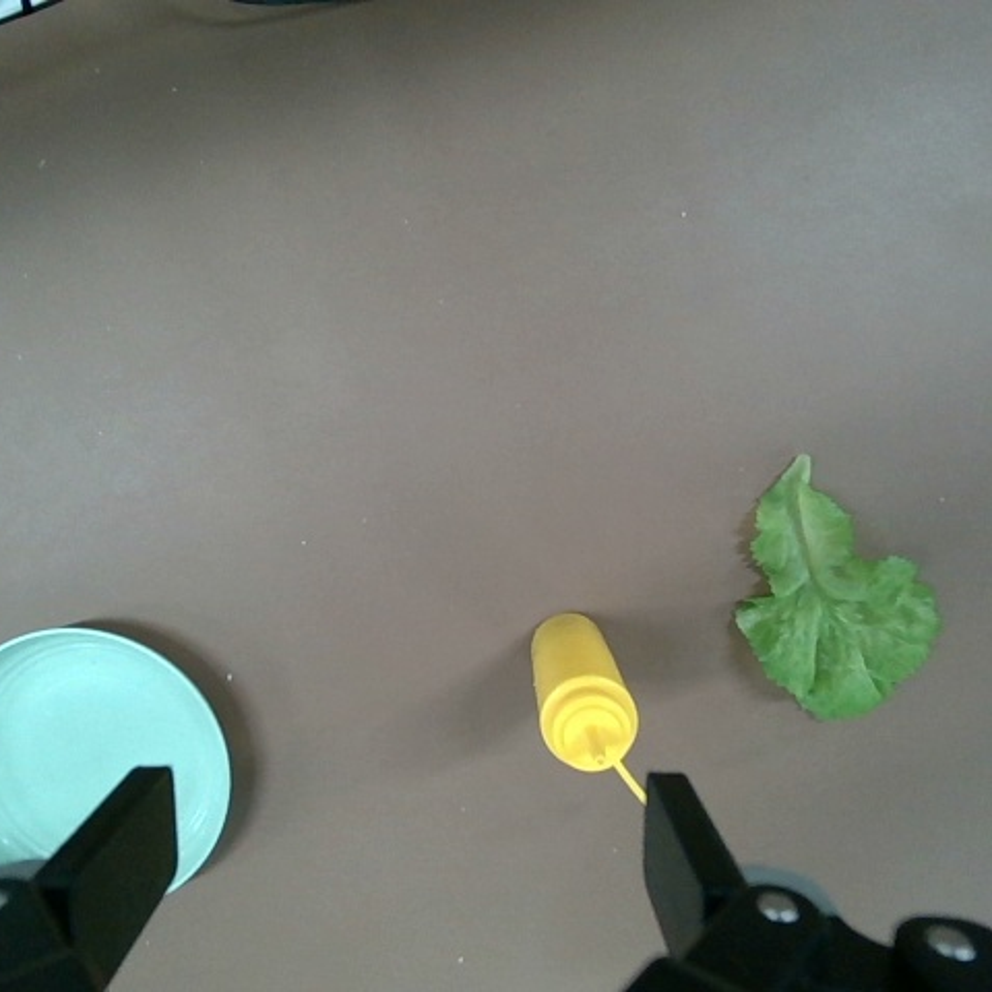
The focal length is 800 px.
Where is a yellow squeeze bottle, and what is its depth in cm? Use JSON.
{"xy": [585, 707], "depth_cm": 38.1}
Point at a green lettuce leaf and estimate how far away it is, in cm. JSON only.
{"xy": [848, 625], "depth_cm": 50.9}
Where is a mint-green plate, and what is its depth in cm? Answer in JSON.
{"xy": [44, 724], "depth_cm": 53.7}
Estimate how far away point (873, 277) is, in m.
0.49
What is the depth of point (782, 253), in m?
0.49
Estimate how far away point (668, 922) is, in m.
0.13
